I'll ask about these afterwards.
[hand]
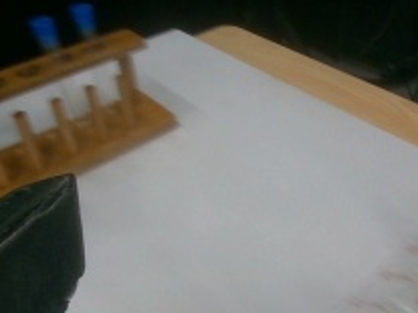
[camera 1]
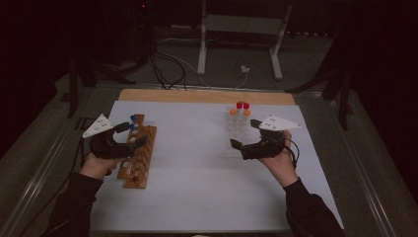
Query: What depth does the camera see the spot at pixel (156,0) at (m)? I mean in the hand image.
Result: Approximately 1.211 metres
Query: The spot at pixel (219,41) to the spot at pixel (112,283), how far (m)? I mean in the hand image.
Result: Approximately 0.434 metres
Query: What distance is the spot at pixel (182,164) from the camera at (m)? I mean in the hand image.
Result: Approximately 0.407 metres
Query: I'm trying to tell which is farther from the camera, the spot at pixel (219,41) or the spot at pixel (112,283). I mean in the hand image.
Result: The spot at pixel (219,41)
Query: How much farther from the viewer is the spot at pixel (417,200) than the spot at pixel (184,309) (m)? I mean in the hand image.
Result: Approximately 0.054 metres
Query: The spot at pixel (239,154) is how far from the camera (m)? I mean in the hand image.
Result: Approximately 0.412 metres
